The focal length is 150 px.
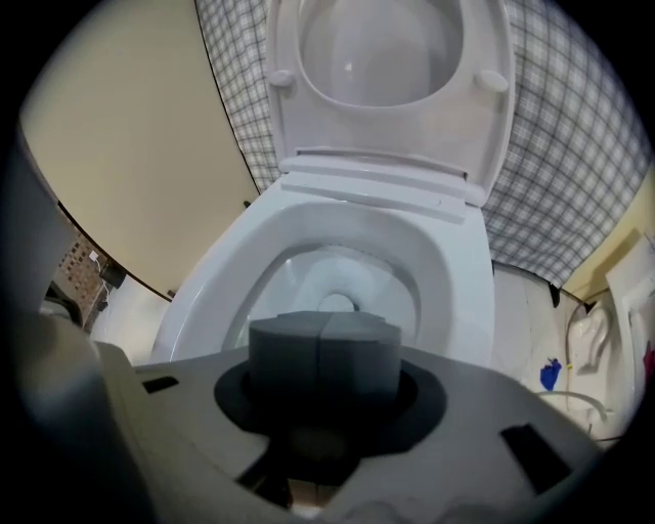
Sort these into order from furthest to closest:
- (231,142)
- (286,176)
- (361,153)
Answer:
(231,142), (286,176), (361,153)

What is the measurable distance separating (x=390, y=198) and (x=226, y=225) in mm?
960

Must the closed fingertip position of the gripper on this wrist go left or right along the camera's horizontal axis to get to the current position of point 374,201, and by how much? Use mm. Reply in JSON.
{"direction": "right", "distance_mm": 71}

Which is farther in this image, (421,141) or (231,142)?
(231,142)

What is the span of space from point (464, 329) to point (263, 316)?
0.302 metres

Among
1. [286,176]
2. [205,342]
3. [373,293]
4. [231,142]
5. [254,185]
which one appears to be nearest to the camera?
[205,342]

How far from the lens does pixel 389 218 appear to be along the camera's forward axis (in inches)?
7.95

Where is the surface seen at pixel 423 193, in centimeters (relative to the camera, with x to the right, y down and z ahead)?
(13.2, -9.2, 18.6)

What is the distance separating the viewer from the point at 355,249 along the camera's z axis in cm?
30.2

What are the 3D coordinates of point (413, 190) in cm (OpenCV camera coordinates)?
(12.1, -9.8, 19.1)

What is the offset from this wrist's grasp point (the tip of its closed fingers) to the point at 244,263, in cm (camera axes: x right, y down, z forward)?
(-11.3, -4.8, 9.7)

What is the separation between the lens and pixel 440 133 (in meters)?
0.144

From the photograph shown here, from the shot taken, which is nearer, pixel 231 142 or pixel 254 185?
pixel 231 142

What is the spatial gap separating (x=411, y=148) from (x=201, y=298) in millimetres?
343

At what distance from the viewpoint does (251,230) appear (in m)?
0.207

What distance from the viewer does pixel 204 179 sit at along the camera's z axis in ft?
2.051

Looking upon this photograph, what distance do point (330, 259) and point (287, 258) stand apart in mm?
91

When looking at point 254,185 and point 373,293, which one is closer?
point 373,293

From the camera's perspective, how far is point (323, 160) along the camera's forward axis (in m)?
0.240

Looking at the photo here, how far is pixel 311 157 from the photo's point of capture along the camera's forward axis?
25.1 cm

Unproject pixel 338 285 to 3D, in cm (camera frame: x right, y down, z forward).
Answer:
(2.2, 5.6, 34.3)

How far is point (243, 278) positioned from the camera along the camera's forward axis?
0.681 ft

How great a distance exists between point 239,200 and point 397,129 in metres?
0.987

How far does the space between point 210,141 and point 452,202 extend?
3.408ft

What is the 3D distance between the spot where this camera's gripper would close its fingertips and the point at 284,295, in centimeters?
21.8

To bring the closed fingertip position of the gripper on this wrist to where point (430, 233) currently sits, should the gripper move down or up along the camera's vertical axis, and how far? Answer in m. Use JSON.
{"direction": "up", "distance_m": 0.085}

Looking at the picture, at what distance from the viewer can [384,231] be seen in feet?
0.730
